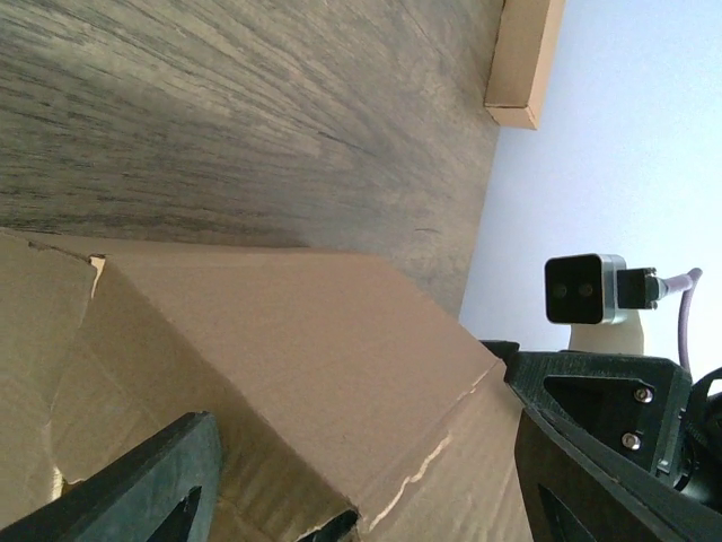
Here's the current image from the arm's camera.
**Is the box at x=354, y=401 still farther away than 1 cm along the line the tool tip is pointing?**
yes

